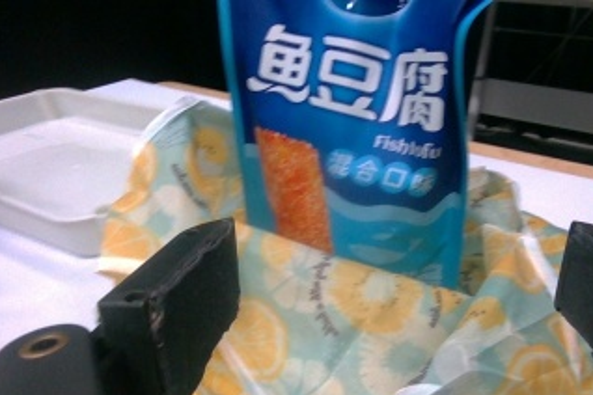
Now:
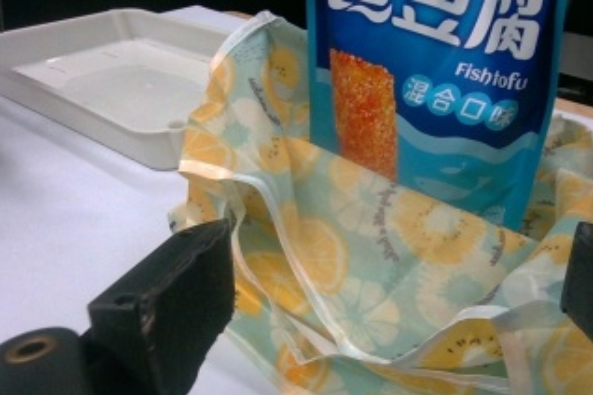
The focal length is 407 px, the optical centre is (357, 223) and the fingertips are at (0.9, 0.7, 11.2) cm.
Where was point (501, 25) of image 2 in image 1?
[410, 101]
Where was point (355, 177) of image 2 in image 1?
[288, 254]
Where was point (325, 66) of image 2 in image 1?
[253, 142]
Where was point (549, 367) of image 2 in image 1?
out of view
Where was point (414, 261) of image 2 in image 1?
[354, 334]
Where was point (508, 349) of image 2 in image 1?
out of view
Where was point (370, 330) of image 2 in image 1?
out of view
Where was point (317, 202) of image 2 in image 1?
[252, 282]
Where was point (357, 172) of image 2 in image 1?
[289, 248]
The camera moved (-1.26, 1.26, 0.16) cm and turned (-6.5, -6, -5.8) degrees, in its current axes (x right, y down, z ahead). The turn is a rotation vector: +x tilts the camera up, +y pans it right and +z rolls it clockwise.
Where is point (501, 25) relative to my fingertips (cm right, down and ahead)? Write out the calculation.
Match in image 1: (410, 101)
Lens distortion: small
With the camera's turn undone = (410, 101) rotated by (6.5, 6, 5.8) degrees = (473, 54)
Parallax in y = 54 - 25 = 29 px
Pixels from centre = 54 - 223 = -169 px
Depth = (focal length × move down - pixels from centre × move ahead) / parallax = (407 × 1.26 - (-169) × 0.16) / 29 = (512.82 - (-27.04)) / 29 = 539.86 / 29 = 18.6 cm
Right of the camera = (x - centre x) × depth / focal length = (501 - 357) × 18.6 / 407 = 6.6 cm
Down from the camera = (y - centre y) × depth / focal length = (25 - 223) × 18.6 / 407 = -9.0 cm
Offset = (right, down, depth) - fingertips = (6.6, -9.0, 18.6) - (0.9, 0.7, 11.2) = (5.7, -9.7, 7.4) cm
Would the fingertips close on that exact spot? no
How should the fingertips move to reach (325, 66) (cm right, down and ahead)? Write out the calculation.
Match in image 1: (253, 142)
Lens distortion: small
With the camera's turn undone = (253, 142) rotated by (6.5, 6, 5.8) degrees = (306, 87)
Parallax in y = 87 - 66 = 21 px
Pixels from centre = 87 - 223 = -136 px
Depth = (focal length × move down - pixels from centre × move ahead) / parallax = (407 × 1.26 - (-136) × 0.16) / 21 = (512.82 - (-21.76)) / 21 = 534.58 / 21 = 25.5 cm
Right of the camera = (x - centre x) × depth / focal length = (325 - 357) × 25.5 / 407 = -2.0 cm
Down from the camera = (y - centre y) × depth / focal length = (66 - 223) × 25.5 / 407 = -9.8 cm
Offset = (right, down, depth) - fingertips = (-2.0, -9.8, 25.5) - (0.9, 0.7, 11.2) = (-2.9, -10.5, 14.3) cm
Would the fingertips close on that exact spot? no
